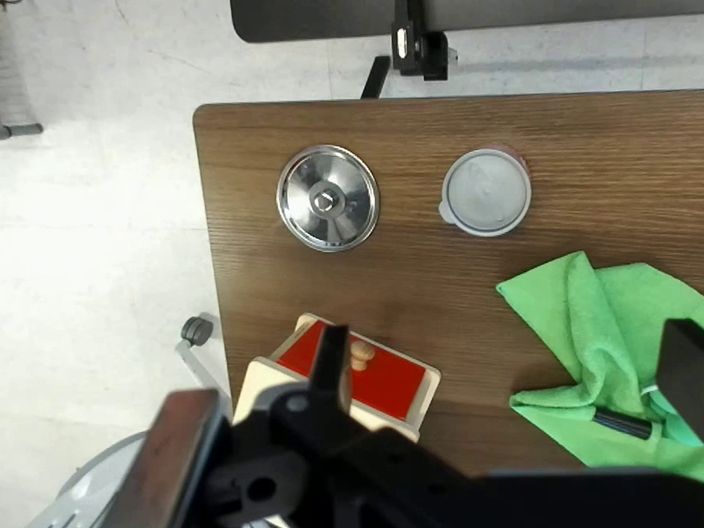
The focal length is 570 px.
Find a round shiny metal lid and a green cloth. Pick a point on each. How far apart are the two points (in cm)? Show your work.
Round shiny metal lid: pixel (326, 191), depth ≈ 52.9 cm
Green cloth: pixel (595, 312), depth ≈ 48.0 cm
Gap in the image plane ≈ 25.8 cm
Depth gap = 52.9 - 48.0 = 4.9 cm
Straight-line distance = sqrt(gap in the image plane^2 + depth gap^2) = sqrt(25.8^2 + 4.9^2) = 26.3 cm
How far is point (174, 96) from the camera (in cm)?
131.1
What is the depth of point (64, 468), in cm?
187.1
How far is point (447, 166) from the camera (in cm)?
49.5
